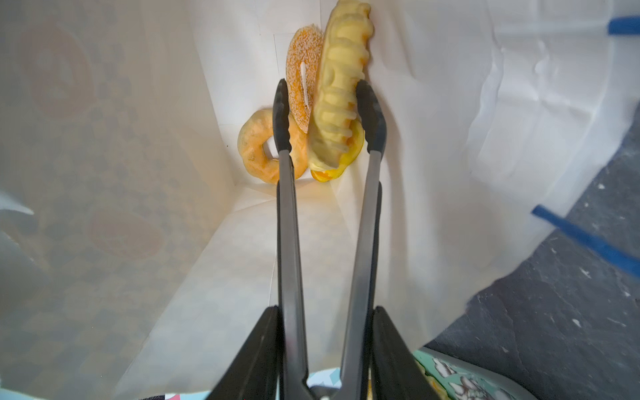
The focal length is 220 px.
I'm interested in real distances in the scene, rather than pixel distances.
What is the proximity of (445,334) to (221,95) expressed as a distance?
38.1 centimetres

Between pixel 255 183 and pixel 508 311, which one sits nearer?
pixel 508 311

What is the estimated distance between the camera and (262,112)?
26.8 centimetres

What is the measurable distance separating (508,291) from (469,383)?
144 millimetres

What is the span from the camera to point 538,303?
179 mm

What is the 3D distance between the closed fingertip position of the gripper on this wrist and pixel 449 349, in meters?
0.273

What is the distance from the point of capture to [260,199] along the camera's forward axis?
287mm

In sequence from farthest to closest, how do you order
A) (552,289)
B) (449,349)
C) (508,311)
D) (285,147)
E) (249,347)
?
(449,349), (508,311), (552,289), (285,147), (249,347)

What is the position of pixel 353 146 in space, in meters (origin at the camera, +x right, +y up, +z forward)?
(0.027, 0.040, 0.204)

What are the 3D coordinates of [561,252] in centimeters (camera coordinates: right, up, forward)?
(16.6, -3.9, 15.6)

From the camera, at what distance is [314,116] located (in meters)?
0.189

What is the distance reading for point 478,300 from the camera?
0.221m

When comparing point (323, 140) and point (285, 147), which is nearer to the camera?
point (285, 147)

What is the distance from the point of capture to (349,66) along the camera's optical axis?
17.3 centimetres

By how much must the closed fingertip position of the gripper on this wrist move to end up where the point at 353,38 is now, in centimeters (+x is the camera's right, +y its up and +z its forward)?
(2.2, 16.0, 7.4)

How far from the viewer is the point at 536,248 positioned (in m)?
0.167

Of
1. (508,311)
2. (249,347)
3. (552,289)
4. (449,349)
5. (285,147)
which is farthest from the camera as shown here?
(449,349)

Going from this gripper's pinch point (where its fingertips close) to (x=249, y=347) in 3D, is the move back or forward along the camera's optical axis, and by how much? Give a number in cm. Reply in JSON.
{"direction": "back", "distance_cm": 2.2}

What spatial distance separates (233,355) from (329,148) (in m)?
0.153

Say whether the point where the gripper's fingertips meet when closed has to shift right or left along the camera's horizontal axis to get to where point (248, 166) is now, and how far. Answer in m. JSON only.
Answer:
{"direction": "left", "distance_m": 0.094}

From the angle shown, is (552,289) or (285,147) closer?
(285,147)

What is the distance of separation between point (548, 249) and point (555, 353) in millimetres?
89

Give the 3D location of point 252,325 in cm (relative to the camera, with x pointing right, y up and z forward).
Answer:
(-4.9, -8.5, 15.3)

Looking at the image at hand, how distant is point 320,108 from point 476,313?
0.245 m

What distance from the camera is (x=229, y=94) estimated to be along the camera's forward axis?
0.265 metres

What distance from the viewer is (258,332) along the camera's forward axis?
7.7cm
